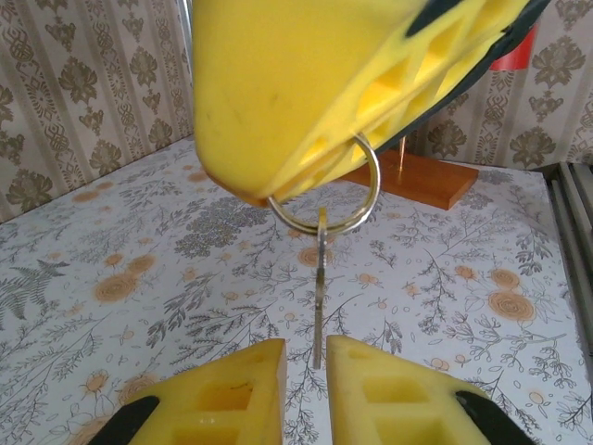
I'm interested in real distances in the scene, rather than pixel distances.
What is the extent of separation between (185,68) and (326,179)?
0.833m

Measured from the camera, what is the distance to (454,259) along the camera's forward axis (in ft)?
1.322

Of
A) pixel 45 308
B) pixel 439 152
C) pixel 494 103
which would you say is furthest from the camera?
pixel 439 152

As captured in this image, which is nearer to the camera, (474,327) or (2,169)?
(474,327)

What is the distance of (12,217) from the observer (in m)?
0.537

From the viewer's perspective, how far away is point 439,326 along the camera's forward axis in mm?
322

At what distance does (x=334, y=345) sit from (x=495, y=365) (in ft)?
0.865

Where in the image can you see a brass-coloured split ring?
[326,211]

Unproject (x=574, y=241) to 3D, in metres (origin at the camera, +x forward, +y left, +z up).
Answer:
(0.423, -0.325, -0.022)

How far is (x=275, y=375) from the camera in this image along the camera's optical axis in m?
0.072

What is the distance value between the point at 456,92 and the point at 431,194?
44.8 cm

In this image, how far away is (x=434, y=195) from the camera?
1.665 feet

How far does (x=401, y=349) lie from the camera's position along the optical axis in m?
0.303

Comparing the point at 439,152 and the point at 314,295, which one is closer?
the point at 314,295

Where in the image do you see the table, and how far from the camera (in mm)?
(140,279), 396 mm

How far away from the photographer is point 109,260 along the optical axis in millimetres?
427

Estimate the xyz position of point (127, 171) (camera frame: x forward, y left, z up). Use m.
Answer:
(0.662, 0.318, 0.094)

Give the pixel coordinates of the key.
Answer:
(320,279)

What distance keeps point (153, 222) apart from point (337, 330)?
312mm

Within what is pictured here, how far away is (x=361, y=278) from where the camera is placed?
0.382 m
